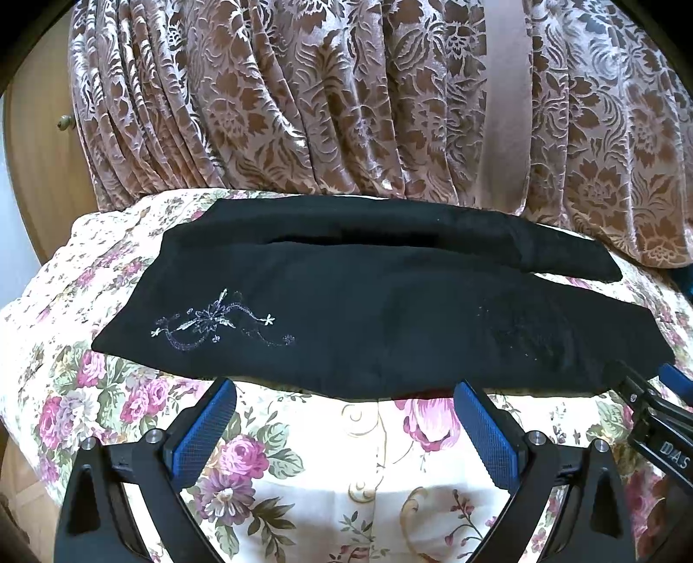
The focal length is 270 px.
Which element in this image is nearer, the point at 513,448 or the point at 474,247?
the point at 513,448

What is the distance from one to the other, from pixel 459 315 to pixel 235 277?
236 mm

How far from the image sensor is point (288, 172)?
496 millimetres

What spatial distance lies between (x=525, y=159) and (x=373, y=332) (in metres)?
0.442

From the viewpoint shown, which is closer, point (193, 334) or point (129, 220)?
point (193, 334)

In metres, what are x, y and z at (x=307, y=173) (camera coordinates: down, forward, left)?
(-0.260, 0.496, 0.076)

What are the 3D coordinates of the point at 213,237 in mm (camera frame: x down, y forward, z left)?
(-89, 334, 182)

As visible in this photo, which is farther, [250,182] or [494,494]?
[250,182]

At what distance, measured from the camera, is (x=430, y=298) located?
0.253 m

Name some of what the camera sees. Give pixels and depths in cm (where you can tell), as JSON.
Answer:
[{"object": "flowered cloth", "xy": [337, 467], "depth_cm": 14.6}, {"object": "knob", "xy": [63, 123]}, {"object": "brown patterned curtain", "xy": [346, 95], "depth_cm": 36.5}]

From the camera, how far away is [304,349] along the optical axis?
210 millimetres

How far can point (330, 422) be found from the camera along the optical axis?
0.560 feet

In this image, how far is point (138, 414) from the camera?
0.163 m

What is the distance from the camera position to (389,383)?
0.618ft

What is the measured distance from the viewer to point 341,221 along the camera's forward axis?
0.325m

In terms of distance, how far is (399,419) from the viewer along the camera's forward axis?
172 mm

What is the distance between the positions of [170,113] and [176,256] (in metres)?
0.356

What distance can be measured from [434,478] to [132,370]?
0.880 feet
